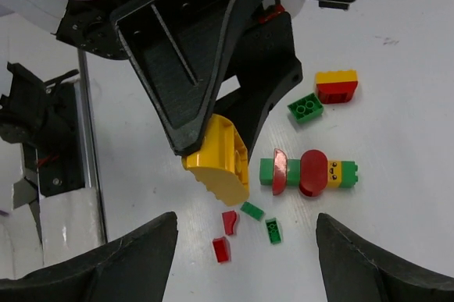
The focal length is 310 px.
Which thirds line would the green brick near (308, 108) have to cross the centre of the frame to reach: right or left?
=> left
Moving straight from the camera at a steady speed, which of the red lego near (221, 245) or the yellow lego near (219, 165) would be reached later?
=> the red lego
If the yellow lego near (219, 165) were nudged slightly rightward in the image, would it get farther sideways from the green brick near (308, 108)?
=> no
If the camera's near clipping plane were pushed steadily outward, which of the yellow lego near (219, 165) or the green brick near (308, 108) would get clipped first?
=> the yellow lego
